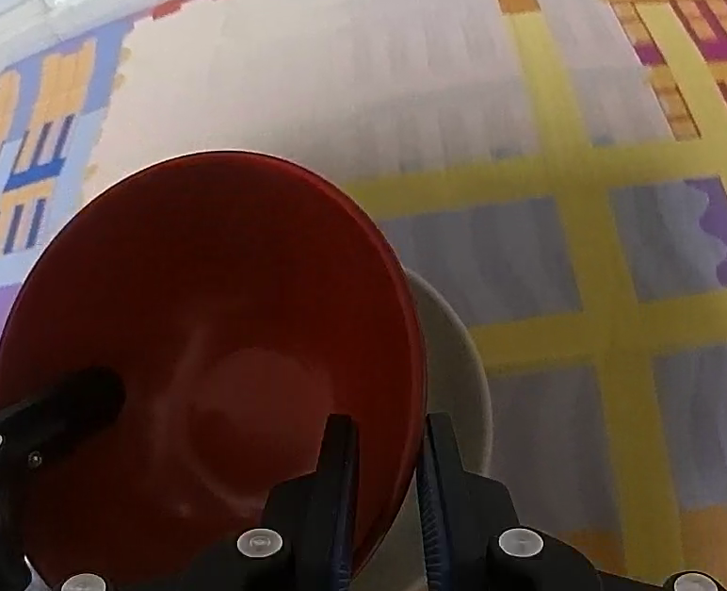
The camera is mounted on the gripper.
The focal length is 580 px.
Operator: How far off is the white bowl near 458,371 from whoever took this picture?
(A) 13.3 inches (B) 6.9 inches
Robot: B
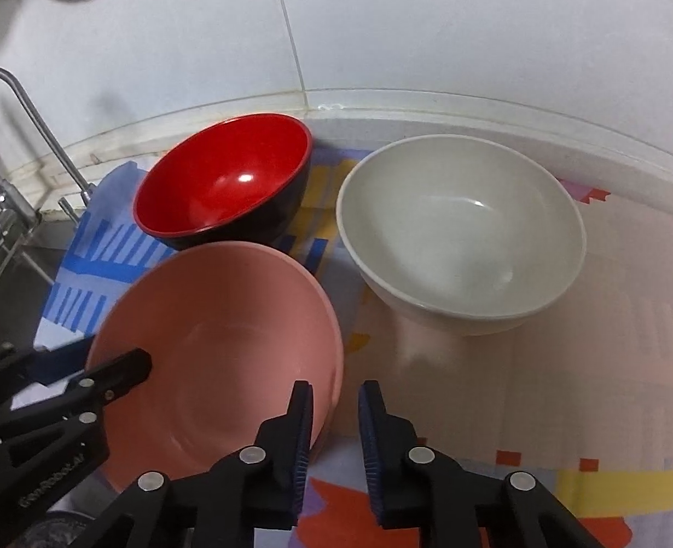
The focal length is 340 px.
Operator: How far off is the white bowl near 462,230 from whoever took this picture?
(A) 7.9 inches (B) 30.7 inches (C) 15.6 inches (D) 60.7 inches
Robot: A
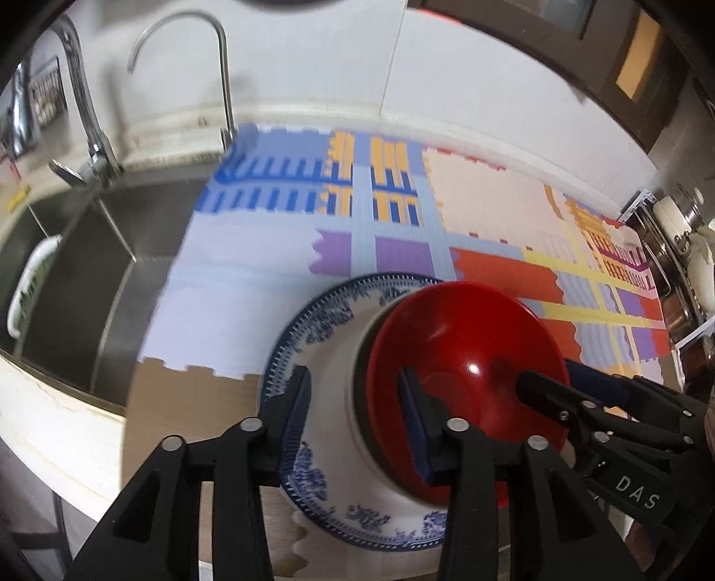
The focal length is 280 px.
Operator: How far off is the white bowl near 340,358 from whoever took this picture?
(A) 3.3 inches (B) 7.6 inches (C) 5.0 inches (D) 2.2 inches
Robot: B
